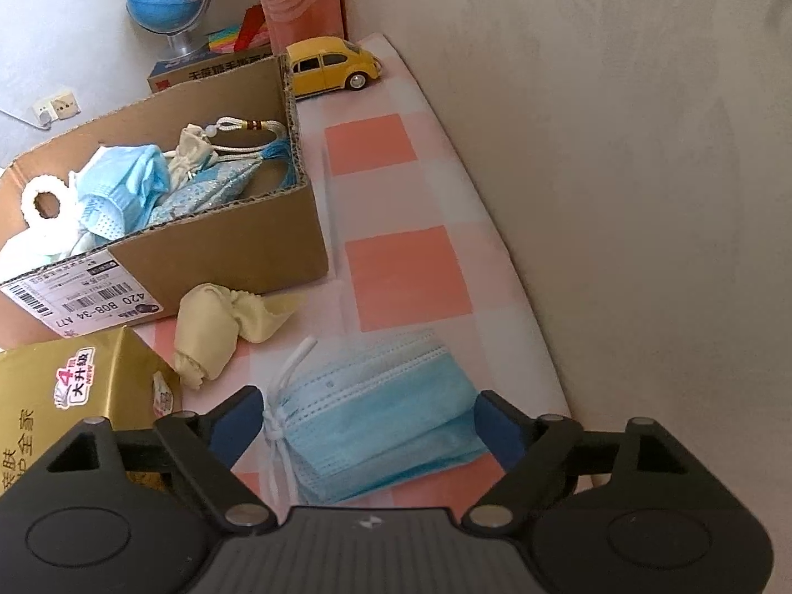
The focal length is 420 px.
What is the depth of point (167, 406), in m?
0.164
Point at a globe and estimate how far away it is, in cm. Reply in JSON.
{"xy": [167, 0], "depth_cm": 67.4}
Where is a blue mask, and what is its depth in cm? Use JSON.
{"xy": [386, 416], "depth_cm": 13.1}
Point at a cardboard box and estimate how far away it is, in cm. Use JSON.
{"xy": [260, 243], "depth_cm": 17.8}
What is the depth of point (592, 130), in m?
0.123
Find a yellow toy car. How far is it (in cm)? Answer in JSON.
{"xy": [324, 63], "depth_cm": 29.5}
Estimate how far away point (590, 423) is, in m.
0.158
